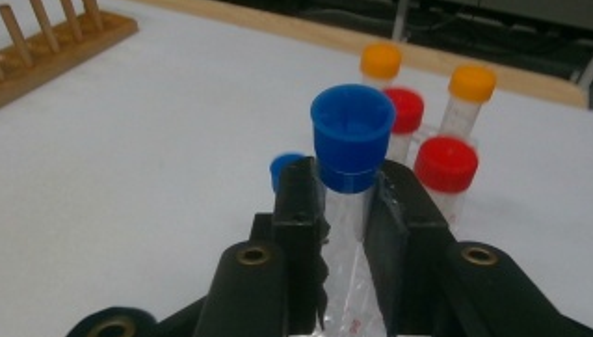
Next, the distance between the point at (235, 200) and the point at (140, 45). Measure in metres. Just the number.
0.268
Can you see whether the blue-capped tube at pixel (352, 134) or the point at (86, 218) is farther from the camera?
point at (86, 218)
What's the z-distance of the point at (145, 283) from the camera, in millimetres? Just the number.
243
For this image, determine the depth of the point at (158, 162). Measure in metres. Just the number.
0.320
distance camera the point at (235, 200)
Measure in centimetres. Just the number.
29.4
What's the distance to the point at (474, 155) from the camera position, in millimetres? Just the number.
140
